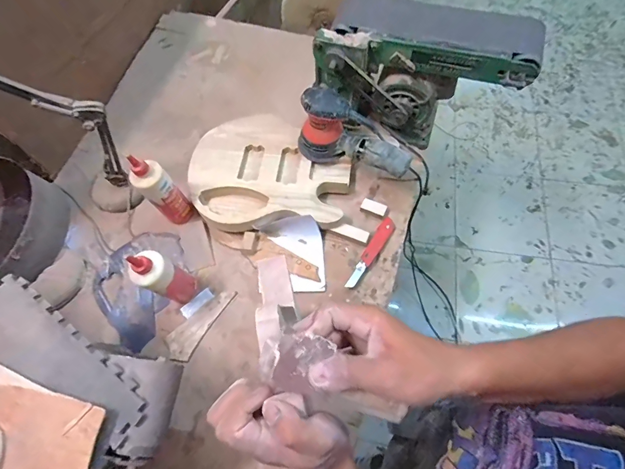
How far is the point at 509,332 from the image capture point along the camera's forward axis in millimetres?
1376

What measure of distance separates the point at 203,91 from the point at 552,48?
1.93 meters

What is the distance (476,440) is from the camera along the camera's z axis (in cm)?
36.5

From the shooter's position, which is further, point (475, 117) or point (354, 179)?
point (475, 117)

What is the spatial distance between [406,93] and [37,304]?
30.25 inches

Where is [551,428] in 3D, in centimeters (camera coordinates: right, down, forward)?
(19.6, 15.9, 28.7)

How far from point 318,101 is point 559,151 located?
1.48m

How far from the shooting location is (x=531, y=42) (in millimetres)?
635

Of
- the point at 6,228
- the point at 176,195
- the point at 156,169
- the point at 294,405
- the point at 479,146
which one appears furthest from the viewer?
the point at 479,146

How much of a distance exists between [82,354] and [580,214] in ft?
6.05

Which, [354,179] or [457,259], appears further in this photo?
[457,259]

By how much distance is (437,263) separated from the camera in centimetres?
149.2

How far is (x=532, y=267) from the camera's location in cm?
147.0

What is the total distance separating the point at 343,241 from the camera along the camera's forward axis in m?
0.80

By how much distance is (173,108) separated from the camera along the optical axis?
3.376 ft

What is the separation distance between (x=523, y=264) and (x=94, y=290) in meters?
1.54

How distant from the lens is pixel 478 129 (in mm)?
1717

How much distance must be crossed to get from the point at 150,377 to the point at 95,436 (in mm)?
84

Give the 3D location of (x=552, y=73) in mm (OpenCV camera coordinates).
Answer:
(1260, -844, 1836)

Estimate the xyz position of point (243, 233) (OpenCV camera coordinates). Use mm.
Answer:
(-159, -2, 807)

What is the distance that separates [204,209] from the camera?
2.612ft

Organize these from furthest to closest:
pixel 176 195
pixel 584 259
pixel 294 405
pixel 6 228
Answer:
1. pixel 584 259
2. pixel 6 228
3. pixel 176 195
4. pixel 294 405

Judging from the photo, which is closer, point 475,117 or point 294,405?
point 294,405
